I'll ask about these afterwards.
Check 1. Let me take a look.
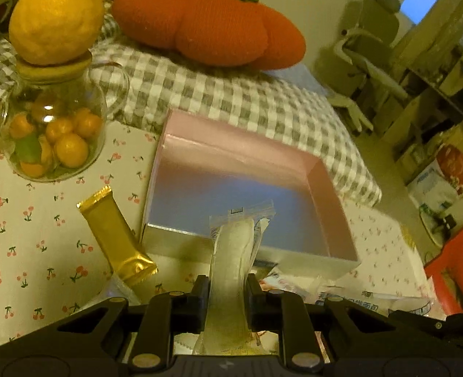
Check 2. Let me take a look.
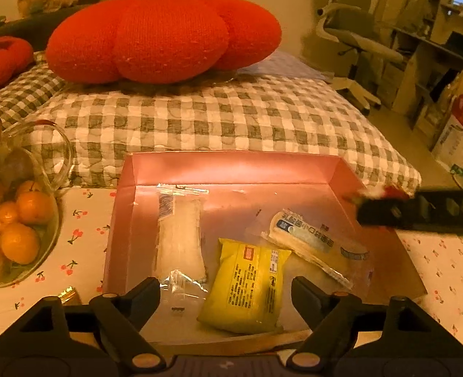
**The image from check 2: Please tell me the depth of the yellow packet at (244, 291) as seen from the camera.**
Maybe 18.9 cm.

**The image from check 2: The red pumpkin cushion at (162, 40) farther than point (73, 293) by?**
Approximately 7.4 cm.

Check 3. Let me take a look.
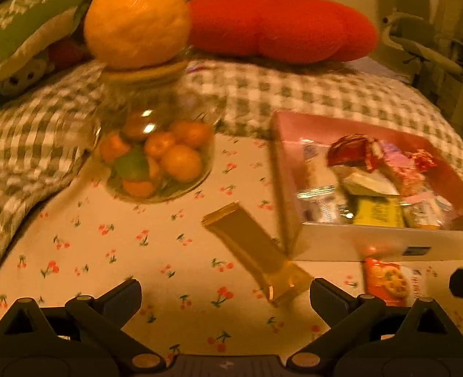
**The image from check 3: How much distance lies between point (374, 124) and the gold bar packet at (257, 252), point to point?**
Looks like 28.2 cm.

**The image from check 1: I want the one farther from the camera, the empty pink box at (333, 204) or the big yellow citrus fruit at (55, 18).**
The empty pink box is further.

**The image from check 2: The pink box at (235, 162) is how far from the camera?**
It's roughly 30.5 cm from the lens.

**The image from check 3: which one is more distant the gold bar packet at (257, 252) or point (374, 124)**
Point (374, 124) is the farther one.

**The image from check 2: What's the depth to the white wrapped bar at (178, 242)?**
It's roughly 22.0 cm from the lens.

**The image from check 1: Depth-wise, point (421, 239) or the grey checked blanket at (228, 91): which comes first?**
Going with the grey checked blanket at (228, 91).

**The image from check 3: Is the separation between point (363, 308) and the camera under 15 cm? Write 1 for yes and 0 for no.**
1

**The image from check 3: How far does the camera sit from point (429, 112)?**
37.9 cm, roughly.

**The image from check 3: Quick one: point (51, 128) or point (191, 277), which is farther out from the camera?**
That's point (51, 128).

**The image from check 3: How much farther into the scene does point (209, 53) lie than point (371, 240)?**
That's about 24.5 cm.

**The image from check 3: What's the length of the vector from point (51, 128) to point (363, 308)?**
My estimate is 34.5 cm.

